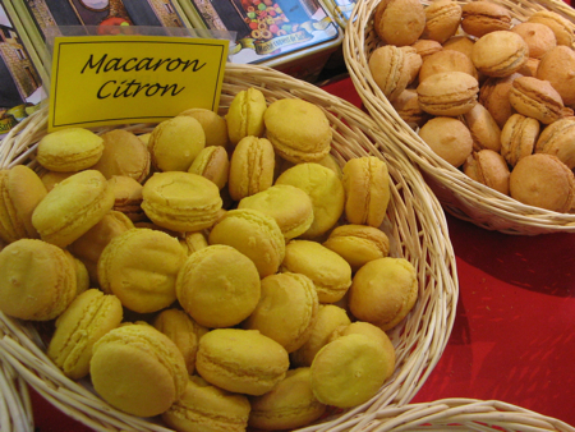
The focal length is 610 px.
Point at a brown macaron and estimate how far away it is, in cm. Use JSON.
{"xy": [449, 93], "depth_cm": 42.5}
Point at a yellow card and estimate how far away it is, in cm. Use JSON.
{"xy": [133, 78], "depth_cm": 37.5}
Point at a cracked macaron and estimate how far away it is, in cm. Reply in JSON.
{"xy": [83, 330], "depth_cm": 29.5}
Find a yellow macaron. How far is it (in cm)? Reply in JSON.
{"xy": [138, 370], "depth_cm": 27.3}
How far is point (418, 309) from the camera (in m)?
0.357
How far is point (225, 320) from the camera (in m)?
0.314
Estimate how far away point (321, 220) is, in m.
0.381
